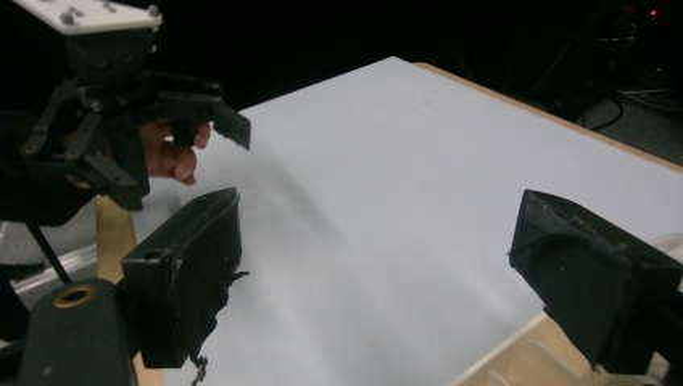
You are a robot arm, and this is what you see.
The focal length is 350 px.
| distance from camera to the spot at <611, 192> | 0.347 meters |
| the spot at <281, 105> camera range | 0.581 meters |
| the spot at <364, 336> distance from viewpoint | 0.265 meters |
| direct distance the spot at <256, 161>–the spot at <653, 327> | 0.438 meters |
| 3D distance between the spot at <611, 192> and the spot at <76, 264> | 1.545 meters |
